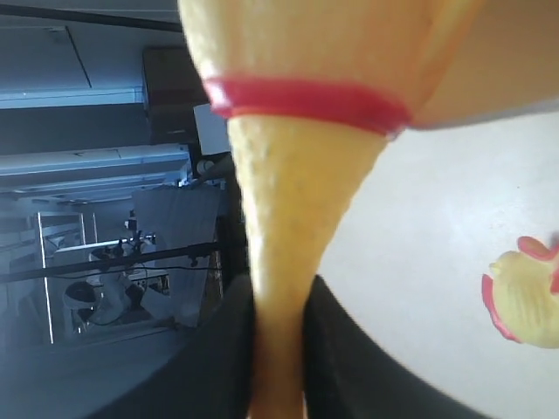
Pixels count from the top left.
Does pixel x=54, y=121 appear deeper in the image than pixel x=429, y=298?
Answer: Yes
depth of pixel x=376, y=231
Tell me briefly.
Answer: Approximately 0.43 metres.
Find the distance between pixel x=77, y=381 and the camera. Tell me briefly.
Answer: Estimated at 1.76 metres.
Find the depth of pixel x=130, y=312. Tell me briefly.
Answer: Close to 2.76 metres.
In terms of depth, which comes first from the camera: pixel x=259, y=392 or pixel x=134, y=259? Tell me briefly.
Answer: Pixel x=259, y=392 sits closer.
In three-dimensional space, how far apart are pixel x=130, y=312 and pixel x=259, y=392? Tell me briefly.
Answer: About 2.92 metres apart.
